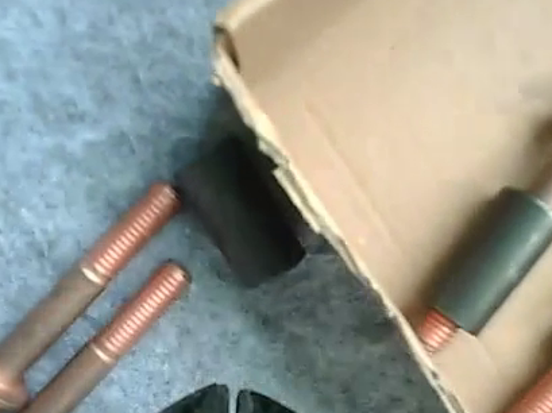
[request] Counting pixel columns from the left edge, does the cardboard box at 401,88 come after the middle column?
[reply] yes
[request] Looking at a transparency of this image from the side where it reads correctly, is the cardboard box at 401,88 to the left or right?
[reply] right
